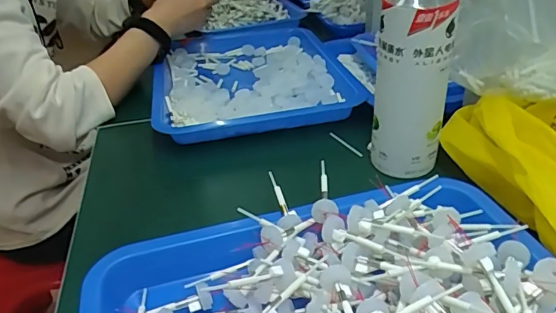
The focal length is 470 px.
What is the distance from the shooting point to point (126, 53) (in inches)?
24.96

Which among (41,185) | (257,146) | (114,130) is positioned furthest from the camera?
(41,185)

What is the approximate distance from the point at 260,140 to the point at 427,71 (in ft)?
0.724

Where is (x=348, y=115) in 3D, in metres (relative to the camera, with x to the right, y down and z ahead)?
(0.087, -0.051, 0.578)

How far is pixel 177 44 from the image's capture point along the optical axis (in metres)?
0.808

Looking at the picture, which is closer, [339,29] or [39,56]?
[39,56]

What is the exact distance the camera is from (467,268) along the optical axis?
297 mm

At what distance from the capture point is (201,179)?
525 millimetres

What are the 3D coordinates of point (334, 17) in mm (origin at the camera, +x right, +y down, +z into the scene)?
(105, -260, 876)

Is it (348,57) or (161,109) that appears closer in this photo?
(161,109)

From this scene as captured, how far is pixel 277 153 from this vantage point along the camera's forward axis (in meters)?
0.532

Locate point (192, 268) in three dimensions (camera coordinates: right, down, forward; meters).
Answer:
(-0.069, 0.091, 0.380)

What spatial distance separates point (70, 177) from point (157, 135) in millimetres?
338

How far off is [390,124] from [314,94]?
199mm

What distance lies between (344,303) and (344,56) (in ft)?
1.709

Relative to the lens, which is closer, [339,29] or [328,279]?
[328,279]

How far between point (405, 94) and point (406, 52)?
0.139 feet

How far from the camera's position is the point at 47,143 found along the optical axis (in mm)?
600

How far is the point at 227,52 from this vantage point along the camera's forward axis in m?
0.800

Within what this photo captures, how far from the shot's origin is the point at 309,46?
0.807 m

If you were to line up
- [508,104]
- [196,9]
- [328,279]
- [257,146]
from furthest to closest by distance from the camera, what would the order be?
[196,9]
[257,146]
[508,104]
[328,279]

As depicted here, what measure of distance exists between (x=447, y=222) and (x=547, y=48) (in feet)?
0.737

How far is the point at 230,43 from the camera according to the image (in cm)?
81.2
